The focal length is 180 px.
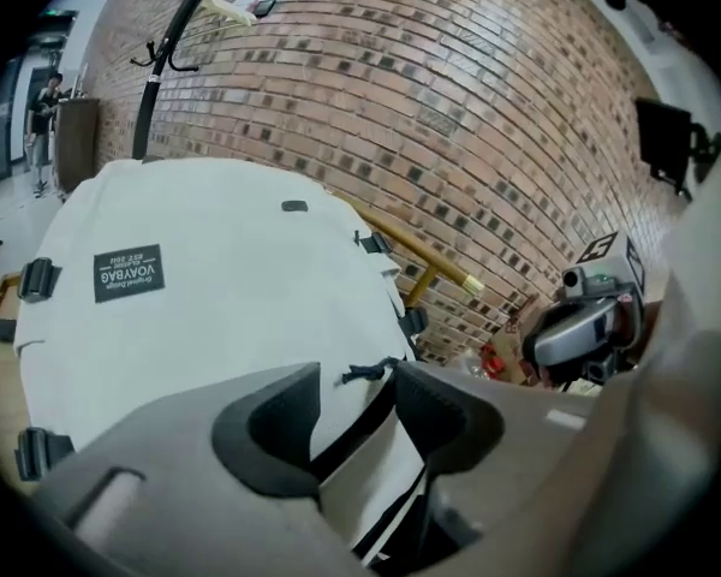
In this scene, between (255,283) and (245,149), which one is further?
(245,149)

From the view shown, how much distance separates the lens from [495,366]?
2.112ft

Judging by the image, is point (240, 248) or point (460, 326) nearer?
point (240, 248)

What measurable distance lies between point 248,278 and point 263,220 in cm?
6.3

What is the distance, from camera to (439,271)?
0.962 ft

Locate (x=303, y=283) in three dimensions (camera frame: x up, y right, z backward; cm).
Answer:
(0.4, -4.3, -13.4)

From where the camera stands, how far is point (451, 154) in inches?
17.57

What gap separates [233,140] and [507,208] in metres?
1.05

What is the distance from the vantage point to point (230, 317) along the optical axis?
3.62 inches

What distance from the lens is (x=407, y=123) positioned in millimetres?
418

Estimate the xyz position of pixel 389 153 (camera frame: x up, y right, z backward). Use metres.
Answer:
(0.420, 0.092, -0.476)

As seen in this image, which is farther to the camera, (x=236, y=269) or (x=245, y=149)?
(x=245, y=149)

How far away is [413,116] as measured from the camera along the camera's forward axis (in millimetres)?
403

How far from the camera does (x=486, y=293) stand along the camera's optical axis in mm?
674

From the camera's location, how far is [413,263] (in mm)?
657

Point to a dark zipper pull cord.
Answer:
[368, 369]

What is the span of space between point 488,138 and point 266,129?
29.69 inches

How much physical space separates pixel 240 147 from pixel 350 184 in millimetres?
469
